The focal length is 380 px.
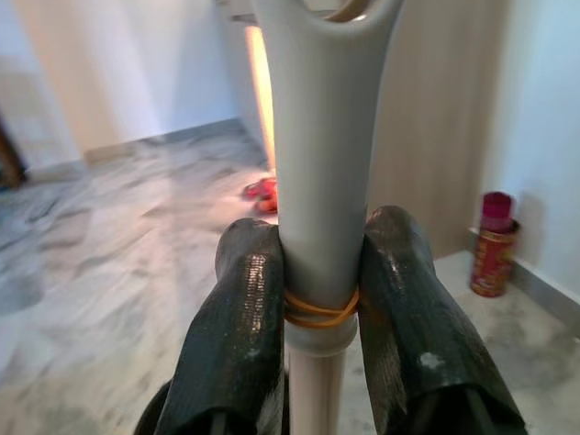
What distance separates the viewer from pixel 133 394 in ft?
3.28

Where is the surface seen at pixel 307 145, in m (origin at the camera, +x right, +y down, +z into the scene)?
(0.003, -0.013, 0.068)

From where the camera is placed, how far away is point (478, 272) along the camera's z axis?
1.15m

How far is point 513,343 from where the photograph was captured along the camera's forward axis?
1.05 metres

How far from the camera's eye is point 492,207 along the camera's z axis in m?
1.04

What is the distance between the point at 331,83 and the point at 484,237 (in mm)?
1162

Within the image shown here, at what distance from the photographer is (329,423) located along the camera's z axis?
0.14 metres

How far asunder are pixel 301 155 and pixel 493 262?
1.19 metres

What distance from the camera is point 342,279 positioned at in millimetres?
85

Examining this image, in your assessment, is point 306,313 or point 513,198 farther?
point 513,198

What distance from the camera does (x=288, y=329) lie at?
0.308 feet

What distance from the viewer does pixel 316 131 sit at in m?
0.07

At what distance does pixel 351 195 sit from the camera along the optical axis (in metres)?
0.07

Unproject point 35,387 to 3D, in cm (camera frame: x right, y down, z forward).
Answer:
(-71.1, 47.5, 104.8)

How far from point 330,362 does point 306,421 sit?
1.55 inches

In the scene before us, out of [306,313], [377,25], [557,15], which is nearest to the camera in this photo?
[377,25]

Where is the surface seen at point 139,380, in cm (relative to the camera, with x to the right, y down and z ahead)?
(-41.3, 44.8, 102.9)

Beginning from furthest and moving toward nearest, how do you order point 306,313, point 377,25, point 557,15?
point 557,15
point 306,313
point 377,25

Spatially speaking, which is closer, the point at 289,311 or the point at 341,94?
the point at 341,94

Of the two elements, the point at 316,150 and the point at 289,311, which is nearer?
the point at 316,150

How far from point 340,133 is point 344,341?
58 millimetres
